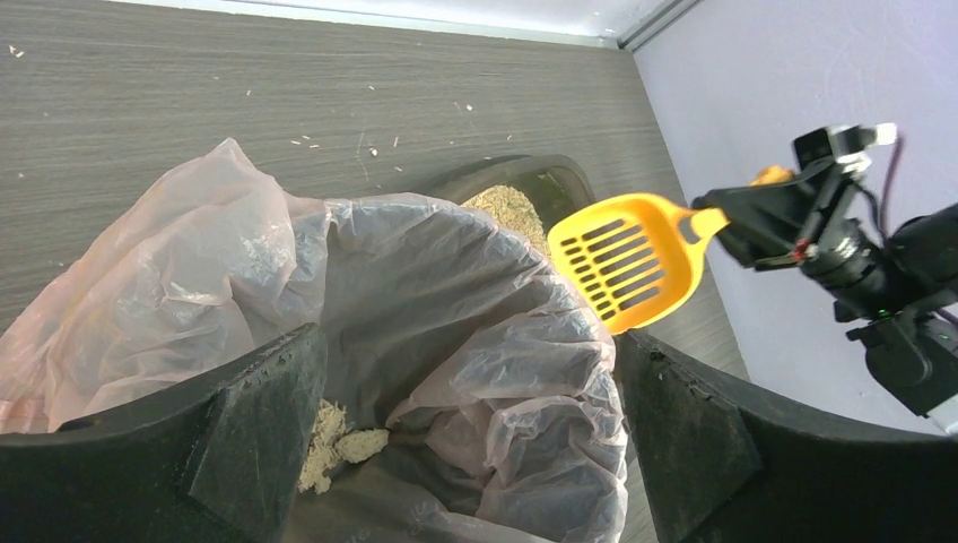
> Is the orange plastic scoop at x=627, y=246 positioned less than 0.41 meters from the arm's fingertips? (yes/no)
Yes.
